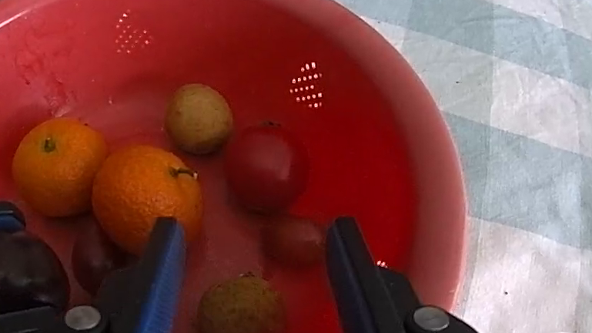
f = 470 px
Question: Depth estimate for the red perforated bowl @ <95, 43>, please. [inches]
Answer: 7.6 inches or so.

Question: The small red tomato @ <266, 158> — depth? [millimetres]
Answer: Approximately 168 millimetres.

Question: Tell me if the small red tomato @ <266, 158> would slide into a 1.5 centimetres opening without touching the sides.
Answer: no

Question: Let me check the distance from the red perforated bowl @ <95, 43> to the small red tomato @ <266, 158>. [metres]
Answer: Straight line: 0.089 metres.

